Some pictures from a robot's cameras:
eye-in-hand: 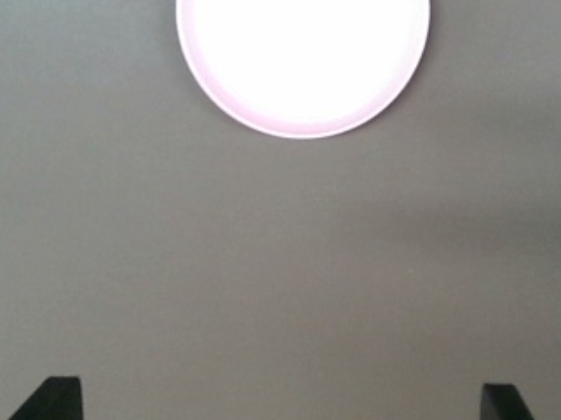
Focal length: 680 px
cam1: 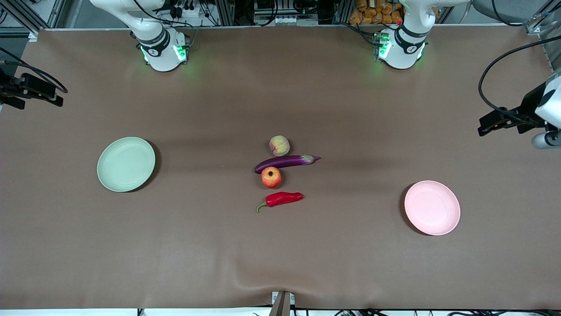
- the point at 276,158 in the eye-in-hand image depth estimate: 58 cm
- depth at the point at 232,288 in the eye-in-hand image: 61 cm
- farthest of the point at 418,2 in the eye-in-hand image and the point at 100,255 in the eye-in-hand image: The point at 100,255 in the eye-in-hand image
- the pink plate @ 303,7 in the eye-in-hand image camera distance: 54 cm
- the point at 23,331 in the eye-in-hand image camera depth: 63 cm
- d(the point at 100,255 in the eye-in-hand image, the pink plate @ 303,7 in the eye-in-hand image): 28 cm
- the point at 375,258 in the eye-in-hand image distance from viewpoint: 59 cm
